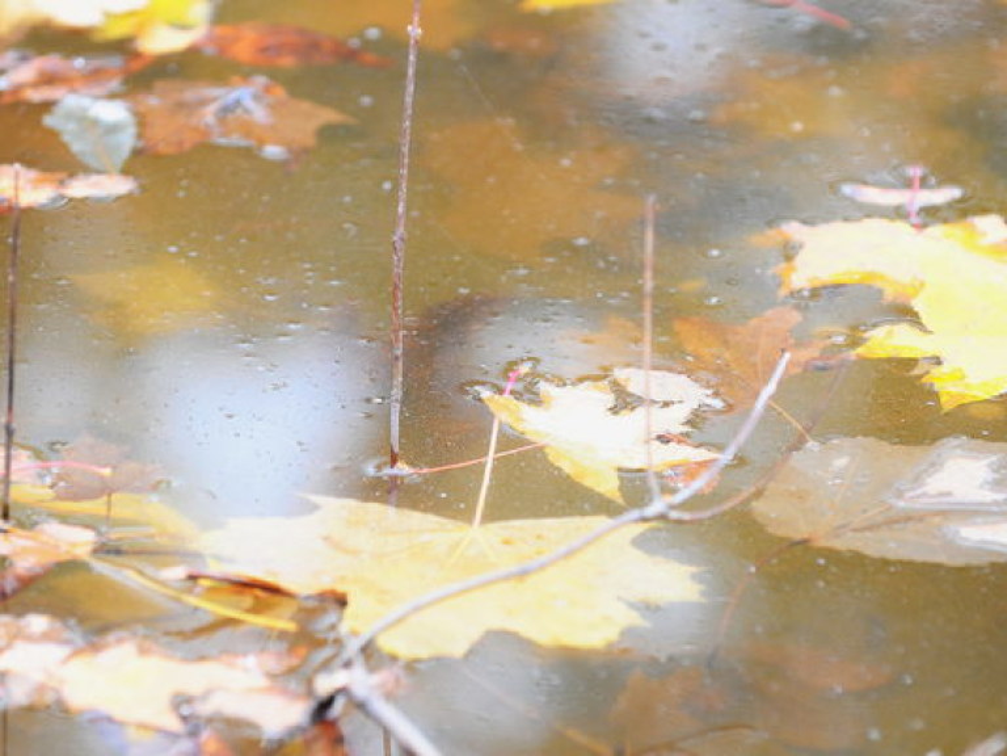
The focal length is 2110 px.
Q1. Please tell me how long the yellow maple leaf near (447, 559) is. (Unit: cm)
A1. About 12.4 centimeters

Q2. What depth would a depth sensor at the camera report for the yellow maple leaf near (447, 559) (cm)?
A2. About 53.2 centimeters

